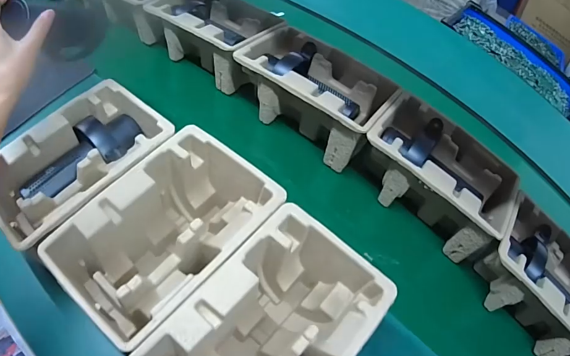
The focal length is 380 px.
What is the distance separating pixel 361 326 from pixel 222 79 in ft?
1.466

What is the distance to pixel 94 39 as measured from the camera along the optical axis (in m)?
0.700

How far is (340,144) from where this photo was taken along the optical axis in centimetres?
52.5

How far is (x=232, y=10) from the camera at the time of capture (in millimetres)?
640

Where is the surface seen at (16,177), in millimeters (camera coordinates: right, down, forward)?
(-344, -9, 402)

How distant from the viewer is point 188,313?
0.299 m

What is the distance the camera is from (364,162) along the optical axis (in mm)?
590

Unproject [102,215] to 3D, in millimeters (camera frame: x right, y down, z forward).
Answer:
(-179, 36, 343)

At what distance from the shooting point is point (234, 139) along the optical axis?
60.1 centimetres

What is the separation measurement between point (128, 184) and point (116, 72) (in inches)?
16.98

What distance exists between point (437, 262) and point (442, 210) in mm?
78

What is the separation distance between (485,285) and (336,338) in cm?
31.7

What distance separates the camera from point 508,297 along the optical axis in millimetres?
428

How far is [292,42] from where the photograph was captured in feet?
2.007

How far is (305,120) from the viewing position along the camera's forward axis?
1.917 ft

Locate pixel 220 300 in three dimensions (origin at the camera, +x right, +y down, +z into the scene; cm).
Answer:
(-5.4, 10.6, 31.2)

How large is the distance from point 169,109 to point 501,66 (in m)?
0.844
